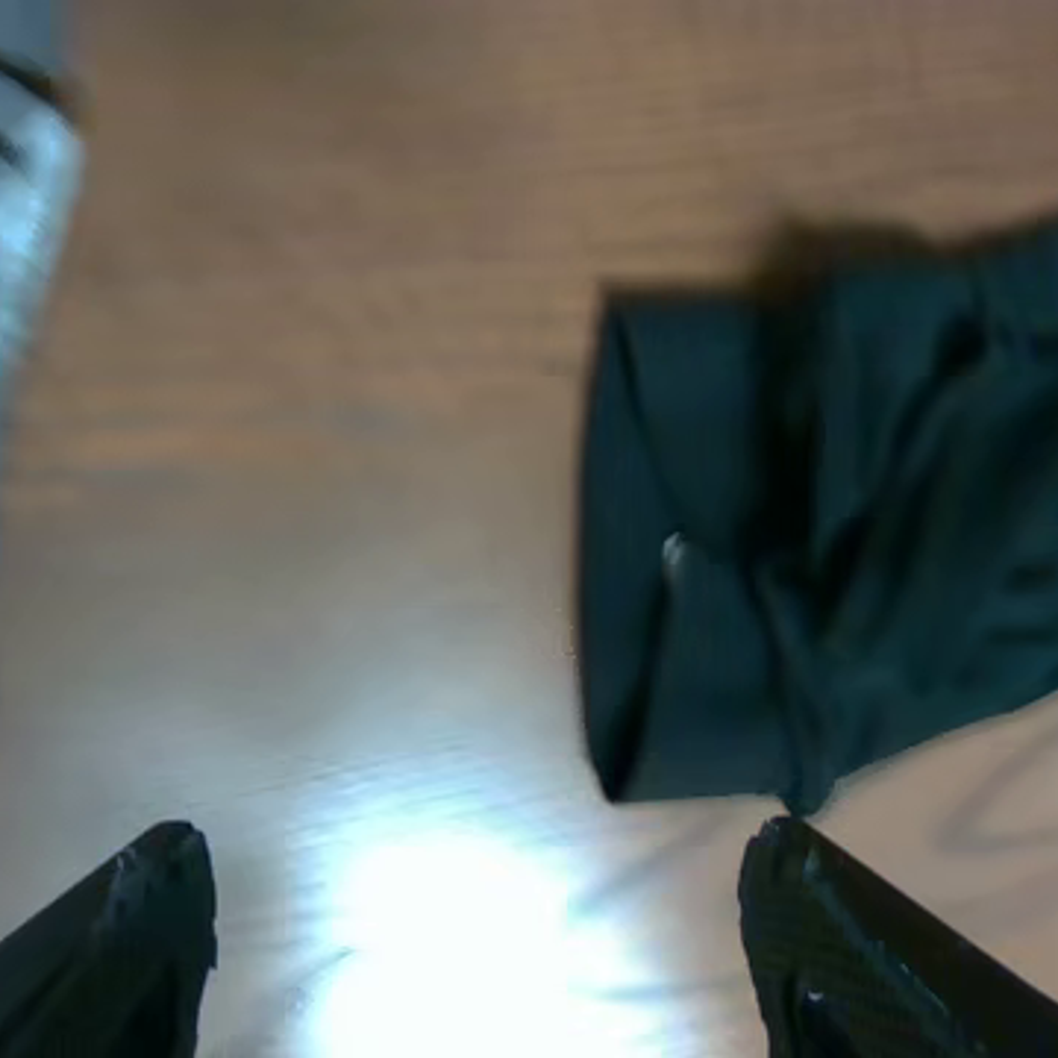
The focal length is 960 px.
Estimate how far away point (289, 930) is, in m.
0.354
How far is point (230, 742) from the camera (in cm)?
34.5
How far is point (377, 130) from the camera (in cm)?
34.1
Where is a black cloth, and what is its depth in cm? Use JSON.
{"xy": [991, 468], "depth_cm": 35.3}
